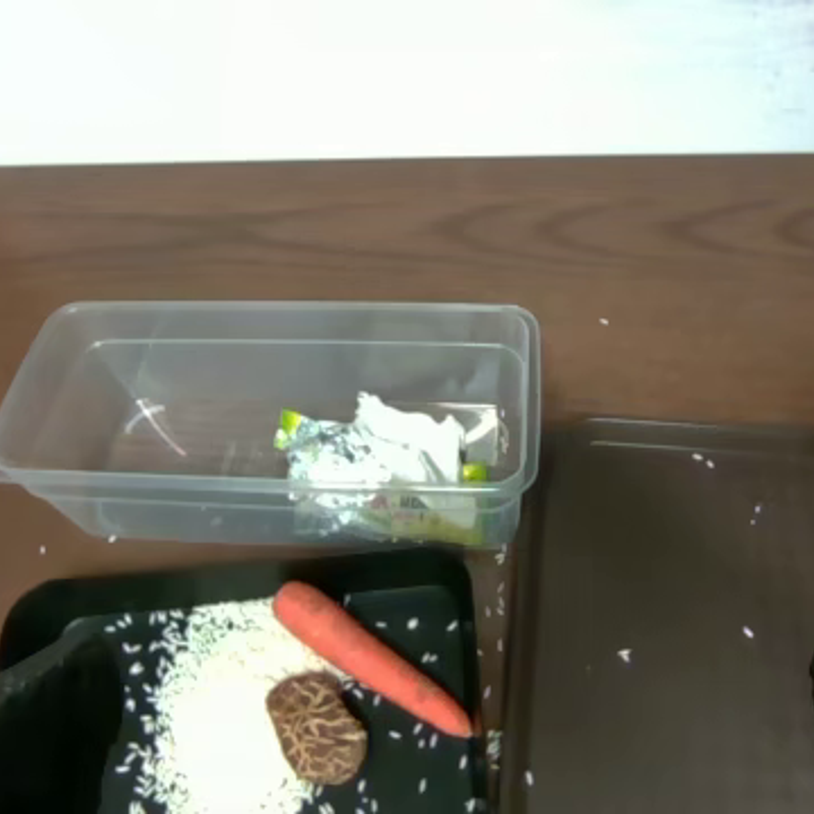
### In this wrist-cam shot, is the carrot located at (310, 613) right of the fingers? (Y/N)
N

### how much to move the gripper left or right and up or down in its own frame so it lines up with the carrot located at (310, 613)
9.1 centimetres to the left, then 22.0 centimetres down

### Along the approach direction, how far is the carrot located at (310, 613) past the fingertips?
25.7 centimetres

